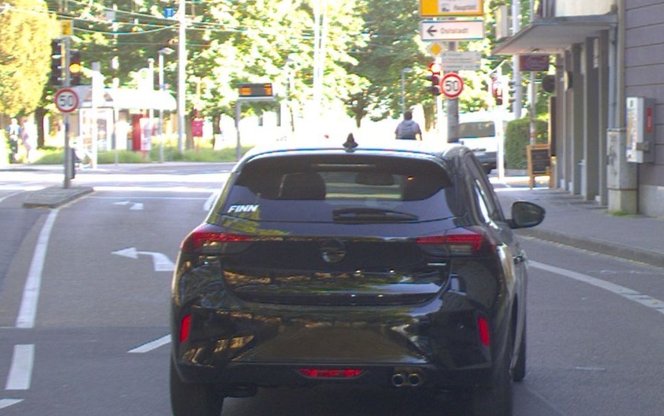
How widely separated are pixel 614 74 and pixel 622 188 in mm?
2225

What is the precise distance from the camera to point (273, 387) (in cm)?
1094

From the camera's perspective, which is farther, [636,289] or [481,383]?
[636,289]

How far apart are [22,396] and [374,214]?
3.34 meters

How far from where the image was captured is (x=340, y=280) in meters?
11.0

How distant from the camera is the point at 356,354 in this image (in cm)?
1088

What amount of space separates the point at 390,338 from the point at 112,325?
7.89 metres

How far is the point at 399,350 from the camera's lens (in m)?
10.7

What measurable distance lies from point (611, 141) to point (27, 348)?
3048cm

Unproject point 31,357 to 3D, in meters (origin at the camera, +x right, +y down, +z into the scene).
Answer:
(-1.98, 0.98, 15.75)

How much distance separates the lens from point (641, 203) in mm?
38124

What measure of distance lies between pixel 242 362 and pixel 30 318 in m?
8.37

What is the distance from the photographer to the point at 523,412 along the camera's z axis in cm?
1117

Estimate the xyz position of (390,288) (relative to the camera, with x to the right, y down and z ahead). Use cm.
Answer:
(27, 37, 1094)

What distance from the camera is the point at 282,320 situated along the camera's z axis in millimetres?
11008

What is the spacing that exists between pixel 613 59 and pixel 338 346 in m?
35.7

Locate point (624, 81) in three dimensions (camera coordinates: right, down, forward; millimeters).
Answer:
(5298, -2274, 42586)

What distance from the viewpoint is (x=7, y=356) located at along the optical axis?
52.4 feet

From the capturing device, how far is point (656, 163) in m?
38.0

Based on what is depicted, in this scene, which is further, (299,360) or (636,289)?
(636,289)
